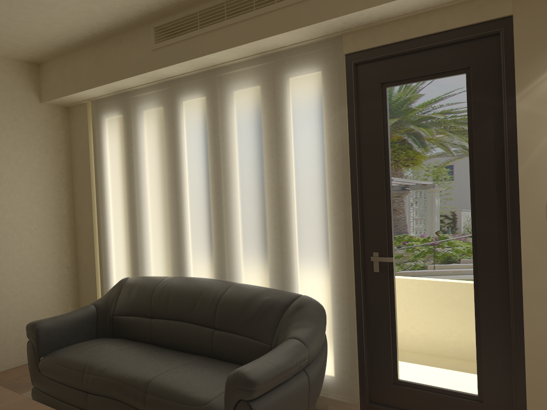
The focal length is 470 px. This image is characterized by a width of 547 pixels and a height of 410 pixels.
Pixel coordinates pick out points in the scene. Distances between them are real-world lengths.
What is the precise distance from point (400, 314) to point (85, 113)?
12.2 ft

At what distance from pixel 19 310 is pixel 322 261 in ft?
10.5

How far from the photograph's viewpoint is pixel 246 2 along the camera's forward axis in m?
3.39

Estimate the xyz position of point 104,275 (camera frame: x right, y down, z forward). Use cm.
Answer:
(-172, 71, 481)

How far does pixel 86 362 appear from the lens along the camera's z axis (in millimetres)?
3299

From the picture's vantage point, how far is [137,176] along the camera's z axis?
444cm

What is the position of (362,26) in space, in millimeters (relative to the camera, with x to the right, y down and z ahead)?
(565, -1132, 3011)

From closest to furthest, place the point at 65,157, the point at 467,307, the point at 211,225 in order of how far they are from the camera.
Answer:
1. the point at 467,307
2. the point at 211,225
3. the point at 65,157

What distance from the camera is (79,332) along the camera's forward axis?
12.8 feet

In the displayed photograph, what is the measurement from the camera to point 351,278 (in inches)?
125

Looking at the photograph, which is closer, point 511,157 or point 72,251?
point 511,157

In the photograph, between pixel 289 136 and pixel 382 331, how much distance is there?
149 cm

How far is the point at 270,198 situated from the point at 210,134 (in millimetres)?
791

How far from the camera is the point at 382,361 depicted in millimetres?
3118

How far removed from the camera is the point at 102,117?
15.5ft

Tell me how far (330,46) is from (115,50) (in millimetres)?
2002

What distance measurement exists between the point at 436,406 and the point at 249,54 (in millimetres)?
2703

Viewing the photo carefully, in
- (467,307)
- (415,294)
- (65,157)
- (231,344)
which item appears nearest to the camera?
(467,307)

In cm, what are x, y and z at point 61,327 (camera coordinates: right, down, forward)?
(-170, 98, 379)

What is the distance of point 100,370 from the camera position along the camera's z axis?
3.16 m

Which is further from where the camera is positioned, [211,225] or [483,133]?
[211,225]

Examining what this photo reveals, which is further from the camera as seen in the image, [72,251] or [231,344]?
[72,251]

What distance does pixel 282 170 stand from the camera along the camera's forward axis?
11.4 feet
